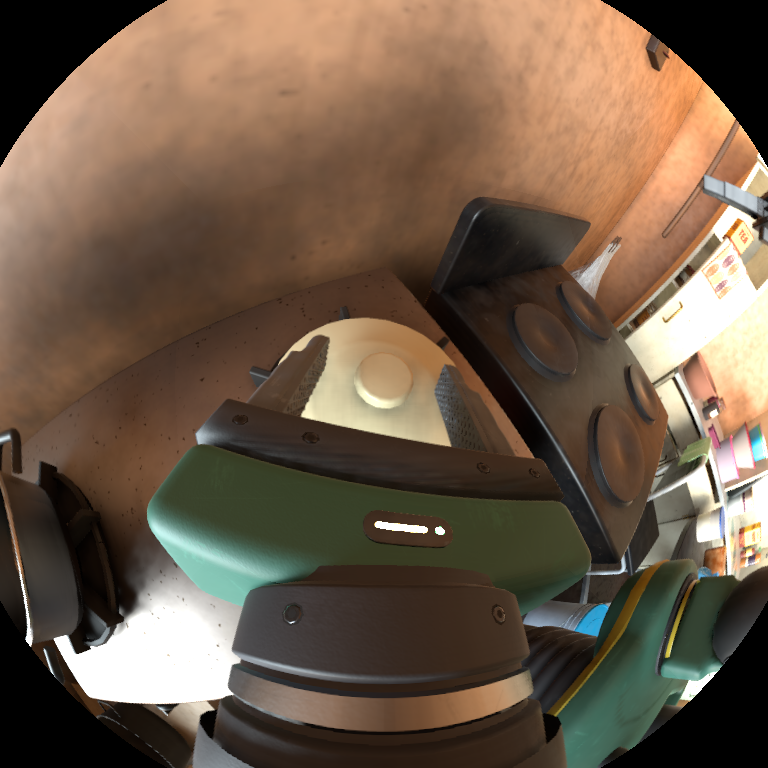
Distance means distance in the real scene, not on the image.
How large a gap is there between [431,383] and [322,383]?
3.37 inches

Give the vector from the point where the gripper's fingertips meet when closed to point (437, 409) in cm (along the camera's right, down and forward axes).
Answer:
(4.1, 3.3, 1.7)

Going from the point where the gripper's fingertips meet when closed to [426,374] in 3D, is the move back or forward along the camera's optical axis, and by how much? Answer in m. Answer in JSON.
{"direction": "forward", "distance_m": 0.029}

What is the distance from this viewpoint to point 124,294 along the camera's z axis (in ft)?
0.660

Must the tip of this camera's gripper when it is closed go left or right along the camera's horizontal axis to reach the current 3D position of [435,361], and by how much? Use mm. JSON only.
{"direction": "right", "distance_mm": 45}

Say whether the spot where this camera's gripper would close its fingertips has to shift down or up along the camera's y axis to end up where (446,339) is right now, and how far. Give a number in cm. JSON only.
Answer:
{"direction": "up", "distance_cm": 3.3}

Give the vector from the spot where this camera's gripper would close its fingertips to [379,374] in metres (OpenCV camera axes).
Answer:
(-0.003, 0.007, -0.015)

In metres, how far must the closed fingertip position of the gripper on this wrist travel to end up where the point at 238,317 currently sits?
0.201

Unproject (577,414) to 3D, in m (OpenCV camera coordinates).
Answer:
(0.309, 0.049, 0.344)

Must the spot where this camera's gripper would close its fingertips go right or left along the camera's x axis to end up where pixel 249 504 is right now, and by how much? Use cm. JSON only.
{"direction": "left", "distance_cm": 2.6}

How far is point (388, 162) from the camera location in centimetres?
27.0

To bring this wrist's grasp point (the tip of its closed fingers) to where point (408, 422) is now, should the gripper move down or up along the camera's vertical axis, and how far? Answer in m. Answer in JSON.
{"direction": "down", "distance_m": 0.041}

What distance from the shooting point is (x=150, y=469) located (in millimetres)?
176

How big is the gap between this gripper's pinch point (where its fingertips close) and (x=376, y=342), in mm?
42

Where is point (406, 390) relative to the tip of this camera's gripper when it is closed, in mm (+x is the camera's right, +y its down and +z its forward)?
(14, 17, -16)

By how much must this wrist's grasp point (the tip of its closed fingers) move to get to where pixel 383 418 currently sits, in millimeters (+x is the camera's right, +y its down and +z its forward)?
(-1, 37, 1)

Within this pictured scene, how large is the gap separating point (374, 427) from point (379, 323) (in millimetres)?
105

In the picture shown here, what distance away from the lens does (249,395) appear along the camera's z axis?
234mm

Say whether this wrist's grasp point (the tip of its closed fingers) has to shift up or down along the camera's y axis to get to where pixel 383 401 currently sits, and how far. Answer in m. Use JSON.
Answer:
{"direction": "down", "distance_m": 0.024}

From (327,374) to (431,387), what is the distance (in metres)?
0.082
